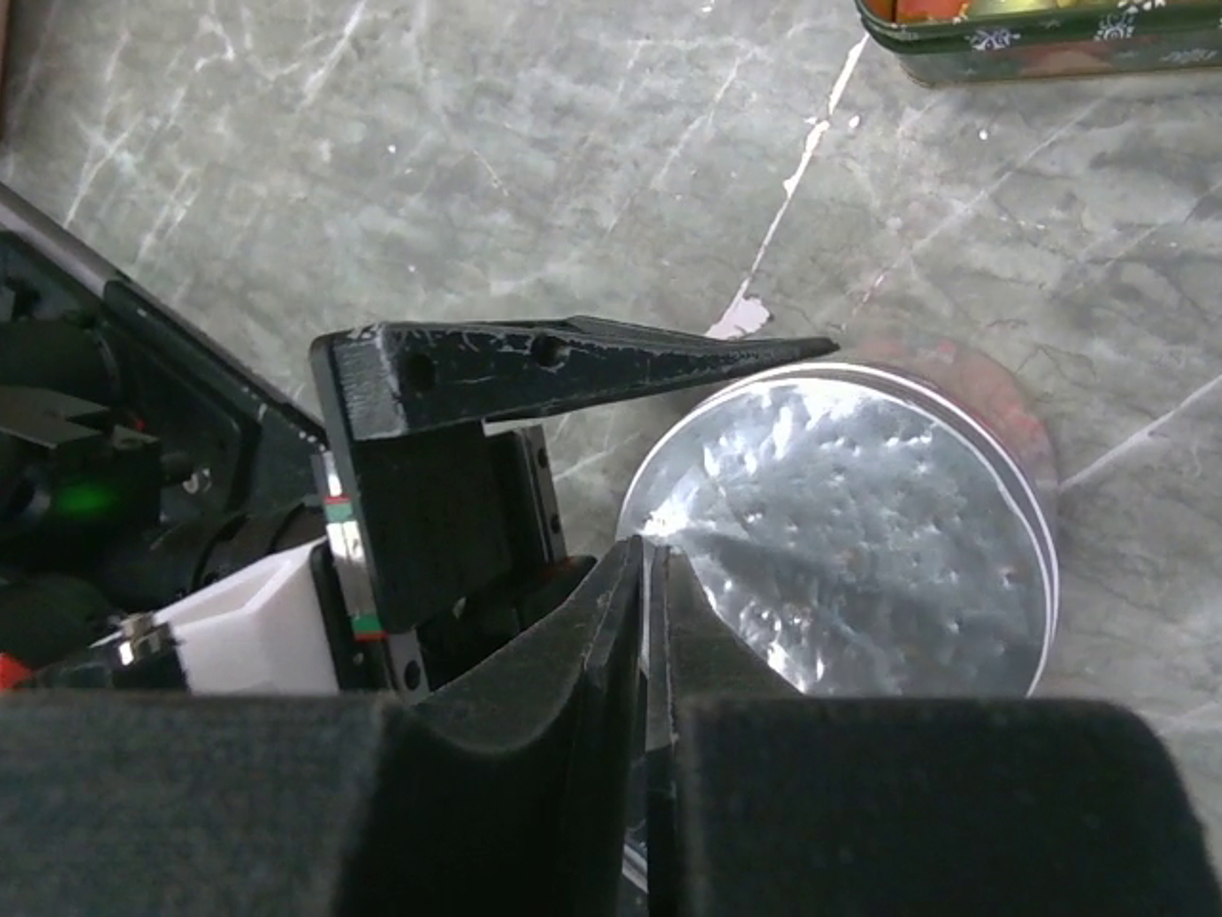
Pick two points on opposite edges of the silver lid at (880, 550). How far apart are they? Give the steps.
Physical span ~ 7.7 cm
Edge pixels: (710, 399), (1033, 685)
Apparent span = sqrt((1033 - 710)**2 + (685 - 399)**2) = 431 px
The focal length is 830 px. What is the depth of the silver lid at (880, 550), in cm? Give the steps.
Depth = focal length * physical span / apparent span = 830 * 7.7 / 431 = 14.8 cm
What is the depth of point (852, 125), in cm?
23.9
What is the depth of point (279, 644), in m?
0.155
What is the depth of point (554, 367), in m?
0.184
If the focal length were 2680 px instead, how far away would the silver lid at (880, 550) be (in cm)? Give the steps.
Depth = focal length * physical span / apparent span = 2680 * 7.7 / 431 = 47.9 cm
